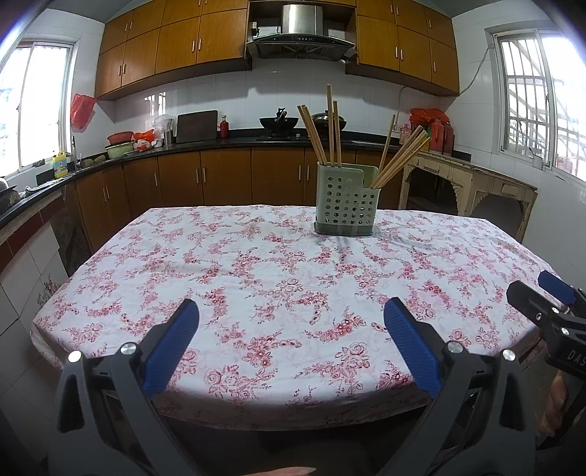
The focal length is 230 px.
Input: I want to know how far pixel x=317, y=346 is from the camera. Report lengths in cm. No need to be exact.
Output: Roughly 22 cm.
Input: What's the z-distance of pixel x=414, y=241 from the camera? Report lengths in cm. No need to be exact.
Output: Roughly 46 cm.
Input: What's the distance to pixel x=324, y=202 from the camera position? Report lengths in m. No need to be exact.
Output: Roughly 0.45 m.
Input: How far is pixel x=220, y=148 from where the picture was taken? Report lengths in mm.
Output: Roughly 1465 mm.
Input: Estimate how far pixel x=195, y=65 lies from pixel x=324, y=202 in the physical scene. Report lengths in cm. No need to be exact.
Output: Roughly 182 cm.
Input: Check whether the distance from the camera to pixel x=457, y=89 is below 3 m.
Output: Yep.
